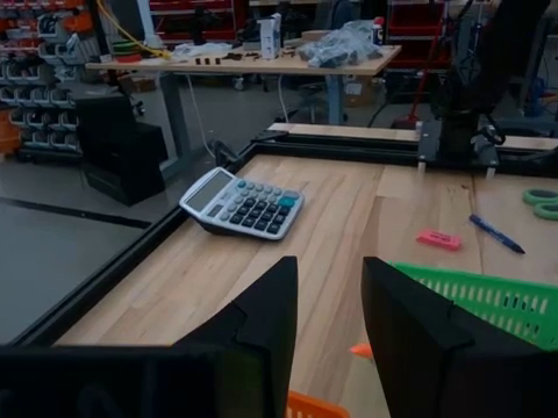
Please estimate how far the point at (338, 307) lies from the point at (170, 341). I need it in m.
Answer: 0.161 metres
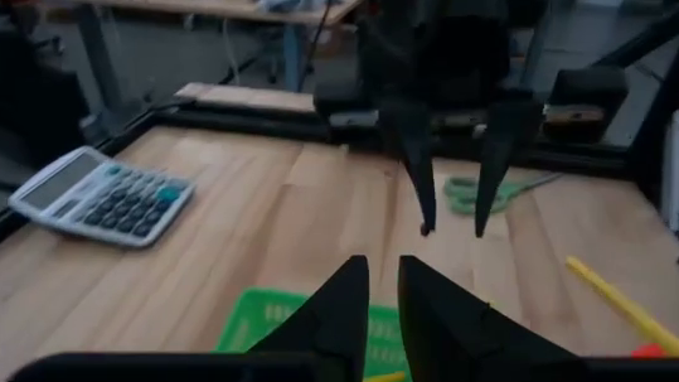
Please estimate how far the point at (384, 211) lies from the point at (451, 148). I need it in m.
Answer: 0.169 metres
